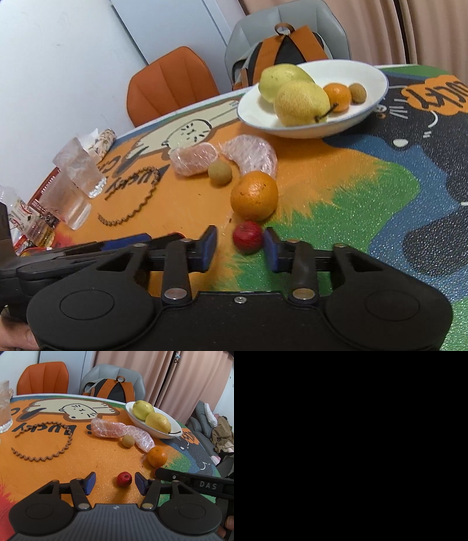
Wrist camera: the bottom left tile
Q: What's the range from the camera to the small red fruit at <124, 479>?
A. 6.2 inches B. 3.1 inches
A: A.
Q: Camera-to-table at <90, 456> range?
A. 5.0 inches B. 3.2 inches C. 7.7 inches D. 11.9 inches
A: C.
Q: I'm curious how wide the small red fruit at <124, 479> is.
A. 1.0 inches B. 0.3 inches C. 0.5 inches D. 1.8 inches
A: A.
